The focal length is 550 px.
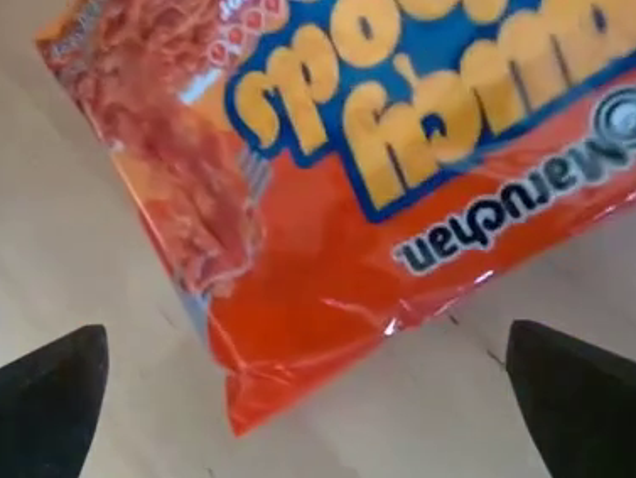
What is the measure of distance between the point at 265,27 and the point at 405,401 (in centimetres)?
9.3

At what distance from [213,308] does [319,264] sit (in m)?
0.028

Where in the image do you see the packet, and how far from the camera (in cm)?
(393, 139), 10.9 cm

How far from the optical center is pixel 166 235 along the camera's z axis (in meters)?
0.129

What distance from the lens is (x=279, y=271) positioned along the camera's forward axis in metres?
0.120

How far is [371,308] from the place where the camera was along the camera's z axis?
0.115m

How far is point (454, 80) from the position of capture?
0.105m

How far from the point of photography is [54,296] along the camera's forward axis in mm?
173

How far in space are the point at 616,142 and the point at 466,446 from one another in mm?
75

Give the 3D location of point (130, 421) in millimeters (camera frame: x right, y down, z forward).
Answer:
(-57, 56, 162)

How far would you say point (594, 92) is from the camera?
0.100m

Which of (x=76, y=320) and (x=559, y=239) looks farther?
(x=76, y=320)

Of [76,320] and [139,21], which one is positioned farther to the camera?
[76,320]

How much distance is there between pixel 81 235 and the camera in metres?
0.170

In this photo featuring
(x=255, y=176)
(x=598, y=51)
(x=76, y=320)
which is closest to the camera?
(x=598, y=51)

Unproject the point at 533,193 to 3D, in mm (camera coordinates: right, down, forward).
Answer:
(38, -8, 103)

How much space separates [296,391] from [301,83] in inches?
2.66

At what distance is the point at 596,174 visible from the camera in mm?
101
